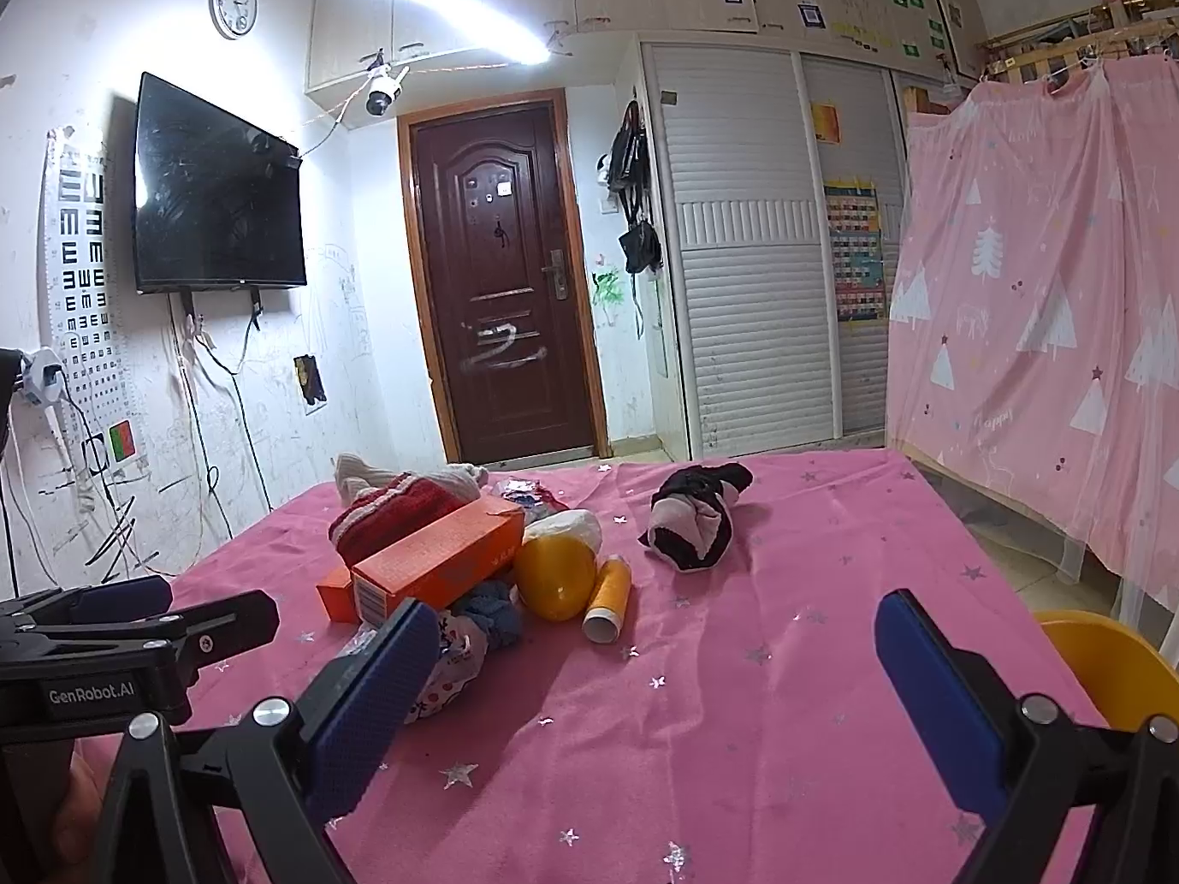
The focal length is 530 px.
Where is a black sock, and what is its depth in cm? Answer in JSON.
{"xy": [694, 520], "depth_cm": 28.0}
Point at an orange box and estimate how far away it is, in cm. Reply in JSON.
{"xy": [441, 567], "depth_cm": 19.2}
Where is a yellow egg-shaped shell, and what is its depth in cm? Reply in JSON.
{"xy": [555, 576], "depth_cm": 23.6}
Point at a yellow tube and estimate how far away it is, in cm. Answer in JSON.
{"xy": [608, 595], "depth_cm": 23.5}
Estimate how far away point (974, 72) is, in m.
2.026
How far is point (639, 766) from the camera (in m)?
0.155
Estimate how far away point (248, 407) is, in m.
1.232
